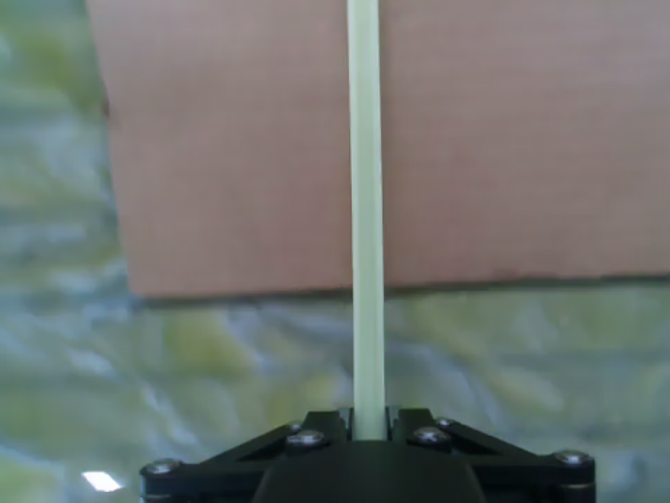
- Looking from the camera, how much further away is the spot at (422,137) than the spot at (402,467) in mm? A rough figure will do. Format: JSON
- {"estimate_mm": 113}
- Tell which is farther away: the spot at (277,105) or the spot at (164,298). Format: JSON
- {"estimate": "spot at (164,298)"}
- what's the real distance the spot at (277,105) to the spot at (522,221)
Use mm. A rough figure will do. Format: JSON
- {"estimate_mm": 102}
